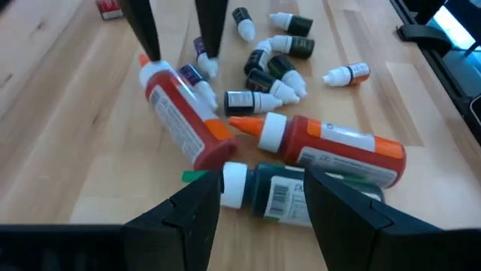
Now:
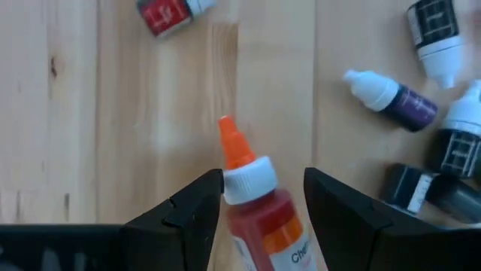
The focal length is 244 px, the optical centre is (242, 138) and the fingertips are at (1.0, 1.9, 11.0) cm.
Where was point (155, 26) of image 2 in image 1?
[101, 9]
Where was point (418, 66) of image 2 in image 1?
[238, 37]
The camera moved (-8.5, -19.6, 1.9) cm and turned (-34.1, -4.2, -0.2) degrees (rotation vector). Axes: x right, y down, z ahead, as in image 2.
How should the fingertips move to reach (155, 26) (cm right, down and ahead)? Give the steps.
Same point in image 1: (101, 9)
Lens distortion: small
Without the rotation = (101, 9) rotated by (34.1, 4.2, 0.2) degrees = (21, -296)
Shift in y = -296 - 26 = -322 px
Pixels from centre = -296 - 138 = -434 px
Depth = (focal length * move down - pixels from centre * move ahead) / shift = (244 * (-19.6) - (-434) * 1.9) / (-322) = (-4782.4 - (-824.6)) / (-322) = -3957.8 / (-322) = 12.3 cm
Right of the camera = (x - centre x) * depth / focal length = (155 - 242) * 12.3 / 244 = -4.4 cm
Down from the camera = (y - centre y) * depth / focal length = (26 - 138) * 12.3 / 244 = -5.6 cm
From the fingertips = (right, down, depth) - fingertips = (-4.4, -5.6, 12.3) - (1.0, 1.9, 11.0) = (-5.4, -7.5, 1.3) cm
If I closed now, would that point be between the fingertips? no
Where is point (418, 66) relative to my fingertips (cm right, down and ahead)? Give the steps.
Same point in image 1: (238, 37)
Lens distortion: small
Without the rotation = (238, 37) rotated by (34.1, 4.2, 0.2) degrees = (261, -233)
Shift in y = -233 - 66 = -299 px
Pixels from centre = -233 - 138 = -371 px
Depth = (focal length * move down - pixels from centre * move ahead) / shift = (244 * (-19.6) - (-371) * 1.9) / (-299) = (-4782.4 - (-704.9)) / (-299) = -4077.5 / (-299) = 13.6 cm
Right of the camera: about 10.0 cm
Down from the camera: about -4.0 cm
From the fingertips = (right, down, depth) - fingertips = (10.0, -4.0, 13.6) - (1.0, 1.9, 11.0) = (9.0, -5.9, 2.6) cm
If I closed now, would that point be between the fingertips? no
